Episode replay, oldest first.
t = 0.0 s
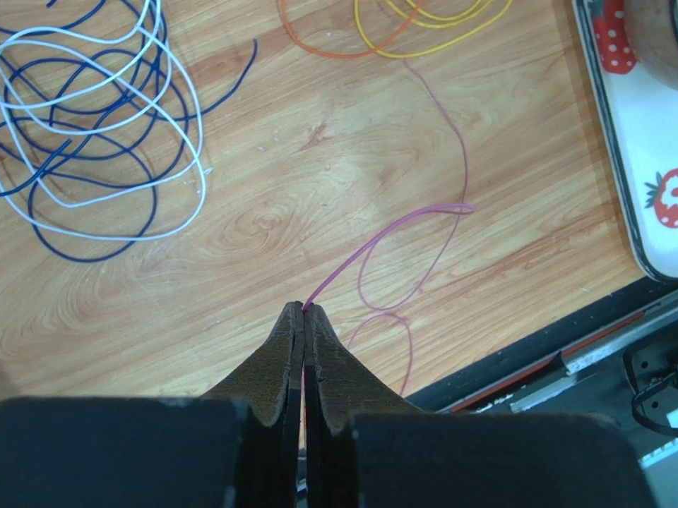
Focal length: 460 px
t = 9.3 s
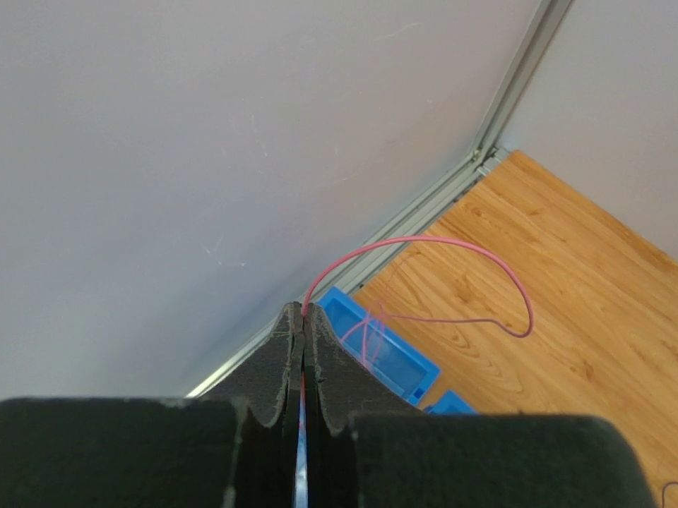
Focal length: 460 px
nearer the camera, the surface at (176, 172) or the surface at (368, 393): surface at (368, 393)
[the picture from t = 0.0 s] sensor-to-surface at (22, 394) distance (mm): 286
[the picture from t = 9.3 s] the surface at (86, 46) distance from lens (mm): 207
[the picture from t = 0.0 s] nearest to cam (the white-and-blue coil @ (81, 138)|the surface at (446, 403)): white-and-blue coil @ (81, 138)
